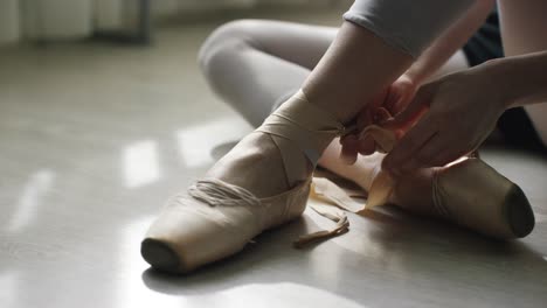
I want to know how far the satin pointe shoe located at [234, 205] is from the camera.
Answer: 1260 mm
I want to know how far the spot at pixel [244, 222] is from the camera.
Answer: 1258 mm
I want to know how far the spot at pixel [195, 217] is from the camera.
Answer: 1224 mm
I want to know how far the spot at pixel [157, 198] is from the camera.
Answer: 1436 mm
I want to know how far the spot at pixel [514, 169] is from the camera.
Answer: 1614 mm
